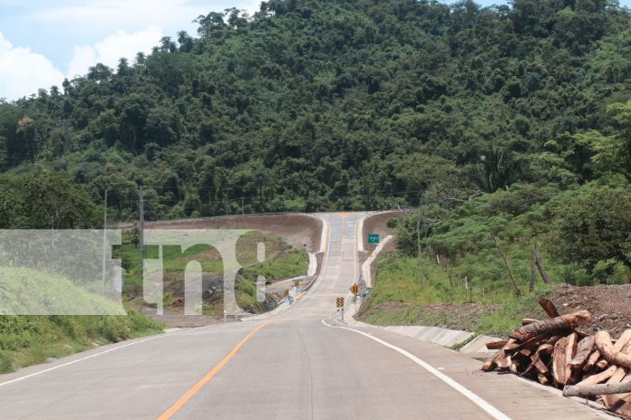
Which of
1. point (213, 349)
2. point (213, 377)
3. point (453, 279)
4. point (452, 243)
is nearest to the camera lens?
point (213, 377)

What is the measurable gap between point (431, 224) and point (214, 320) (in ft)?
78.3

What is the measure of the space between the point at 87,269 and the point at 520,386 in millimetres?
46667

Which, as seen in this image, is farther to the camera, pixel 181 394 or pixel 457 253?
pixel 457 253

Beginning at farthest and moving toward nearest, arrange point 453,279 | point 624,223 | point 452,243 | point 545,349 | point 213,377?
point 452,243 > point 453,279 > point 624,223 > point 213,377 > point 545,349

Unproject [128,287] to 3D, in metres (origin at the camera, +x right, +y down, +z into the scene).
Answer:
(-16.51, 6.84, 67.19)

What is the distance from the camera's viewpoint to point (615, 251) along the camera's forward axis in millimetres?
29594

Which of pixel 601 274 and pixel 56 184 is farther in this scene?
pixel 56 184

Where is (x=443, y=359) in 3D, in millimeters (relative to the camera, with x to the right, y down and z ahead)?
(2533, 2963, 15039)

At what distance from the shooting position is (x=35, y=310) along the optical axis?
25.0 m

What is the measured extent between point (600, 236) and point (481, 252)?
17920 millimetres

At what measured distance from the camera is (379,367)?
1410 cm

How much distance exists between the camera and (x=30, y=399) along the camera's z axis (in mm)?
12023

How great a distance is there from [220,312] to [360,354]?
1977 inches

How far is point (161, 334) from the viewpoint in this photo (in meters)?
36.8

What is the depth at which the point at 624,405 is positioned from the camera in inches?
328

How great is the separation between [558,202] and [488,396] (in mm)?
44364

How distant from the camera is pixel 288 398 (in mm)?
10555

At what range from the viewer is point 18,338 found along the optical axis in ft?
69.6

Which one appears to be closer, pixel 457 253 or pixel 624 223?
pixel 624 223

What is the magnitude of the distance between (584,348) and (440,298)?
96.8ft

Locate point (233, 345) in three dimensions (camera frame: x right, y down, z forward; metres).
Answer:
(-2.33, 3.86, 21.67)

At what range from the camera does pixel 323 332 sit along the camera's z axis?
28.5 metres
